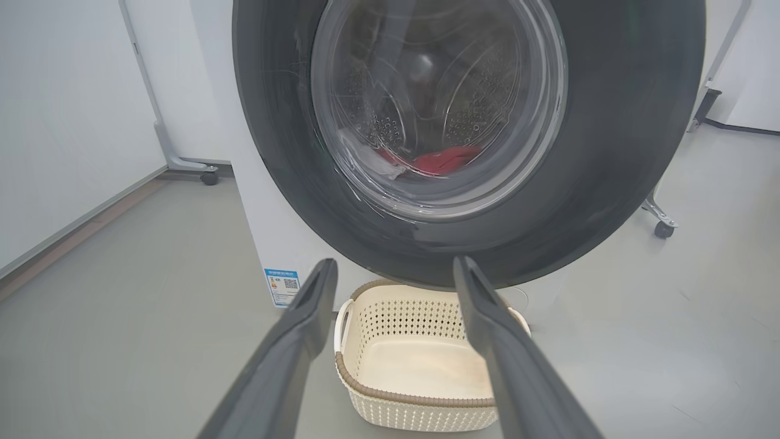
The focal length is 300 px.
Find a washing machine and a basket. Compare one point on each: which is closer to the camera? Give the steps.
Washing machine: at (451, 128), depth ≈ 43.6 cm
Basket: at (410, 366), depth ≈ 52.1 cm
Depths: 43.6 < 52.1
Closer to the camera: washing machine
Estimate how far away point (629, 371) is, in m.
0.54
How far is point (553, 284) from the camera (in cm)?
53.3
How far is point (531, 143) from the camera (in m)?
0.39
